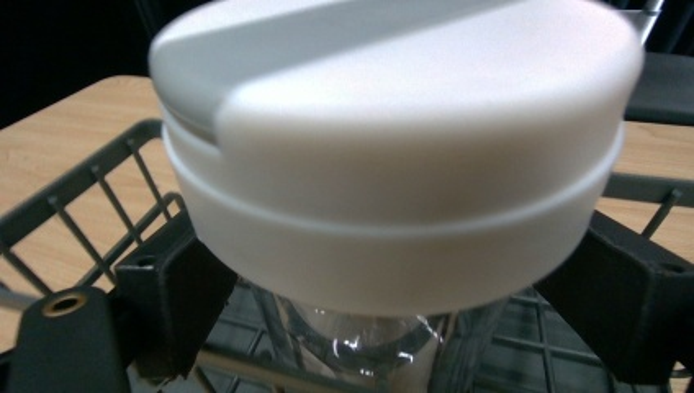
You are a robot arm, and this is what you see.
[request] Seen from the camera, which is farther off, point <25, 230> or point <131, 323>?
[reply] point <25, 230>
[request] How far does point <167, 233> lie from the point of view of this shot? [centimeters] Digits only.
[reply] 6.9
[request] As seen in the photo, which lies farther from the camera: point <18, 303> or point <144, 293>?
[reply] point <18, 303>
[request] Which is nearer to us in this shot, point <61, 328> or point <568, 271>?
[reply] point <61, 328>
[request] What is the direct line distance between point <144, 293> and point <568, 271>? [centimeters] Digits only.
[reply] 8.4
